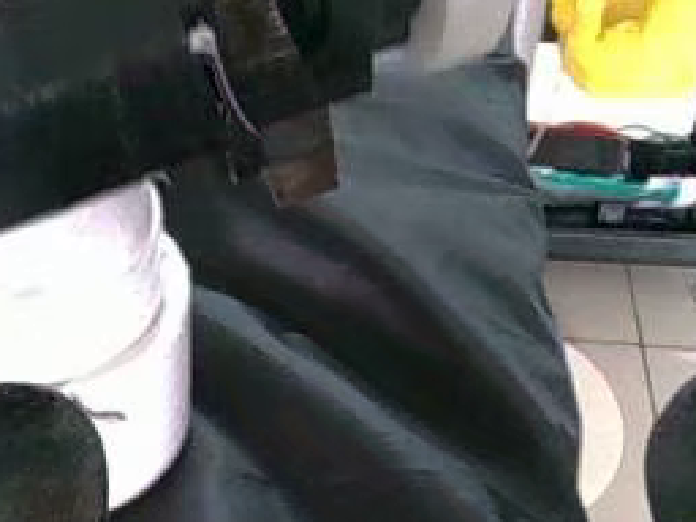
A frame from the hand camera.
point (218, 77) distance from viewpoint ... 11.7 centimetres
camera-to-point (490, 202) distance ... 32.4 centimetres
point (23, 1) camera distance ... 10.9 centimetres
point (308, 240)–point (145, 414) distance ... 10.2 centimetres
point (376, 398) depth value ... 25.7 centimetres
point (28, 186) / point (490, 202) distance ... 22.6 centimetres
